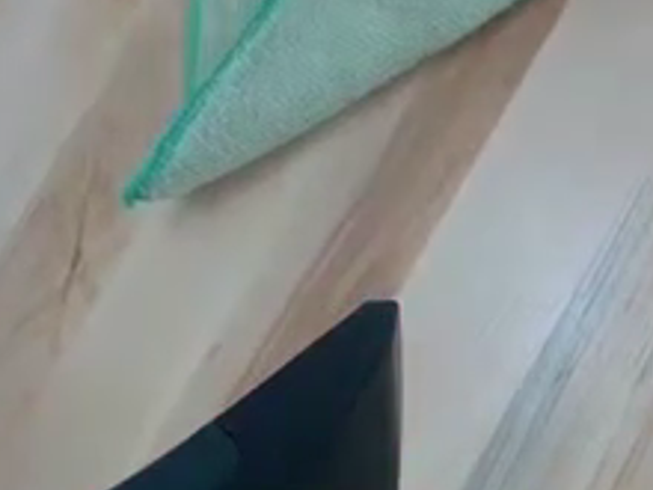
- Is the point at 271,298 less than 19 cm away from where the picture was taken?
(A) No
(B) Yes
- (A)
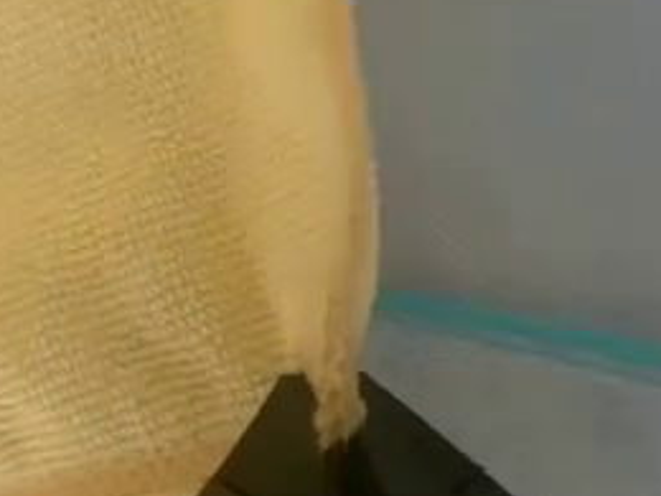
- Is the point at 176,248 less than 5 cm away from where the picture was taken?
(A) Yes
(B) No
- (B)
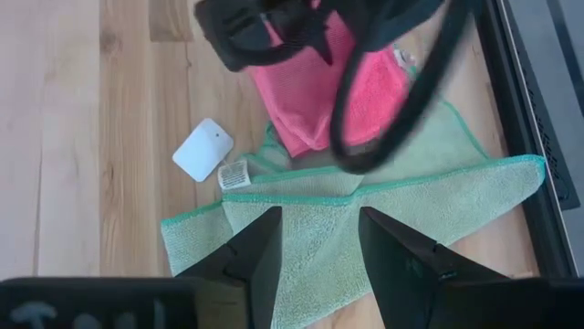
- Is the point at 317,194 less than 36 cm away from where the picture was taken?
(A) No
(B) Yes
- (B)
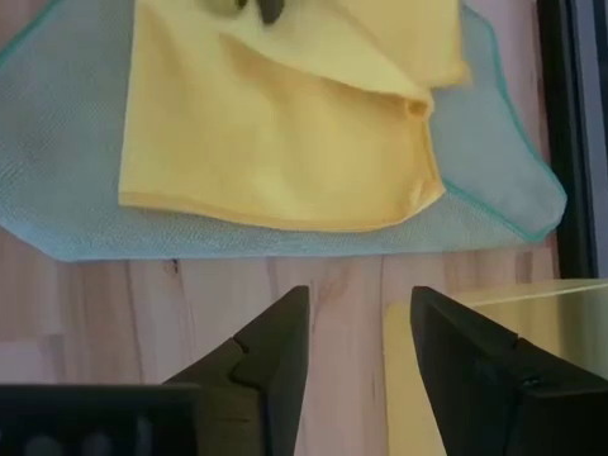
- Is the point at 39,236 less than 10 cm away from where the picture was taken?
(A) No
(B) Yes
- (A)
